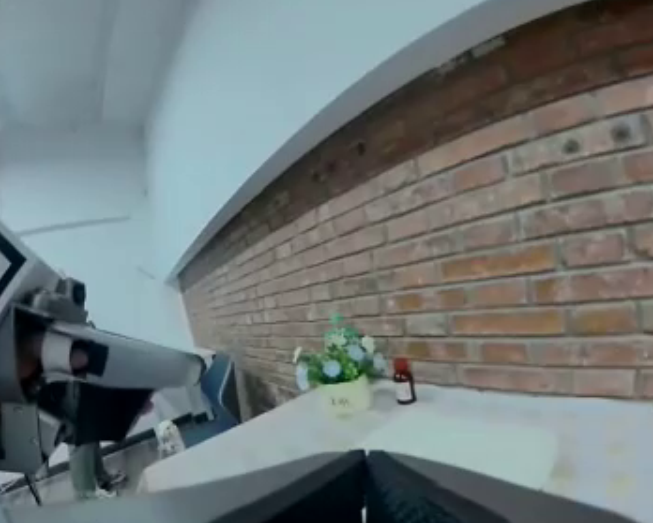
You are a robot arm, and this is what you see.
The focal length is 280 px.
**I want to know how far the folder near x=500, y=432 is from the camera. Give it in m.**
around 0.288 m

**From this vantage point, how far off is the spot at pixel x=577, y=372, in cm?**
around 35.6 cm

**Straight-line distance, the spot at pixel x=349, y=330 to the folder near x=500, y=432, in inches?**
around 21.4 in

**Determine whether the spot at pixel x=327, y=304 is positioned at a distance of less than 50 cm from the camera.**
no

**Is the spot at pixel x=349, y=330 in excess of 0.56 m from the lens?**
yes

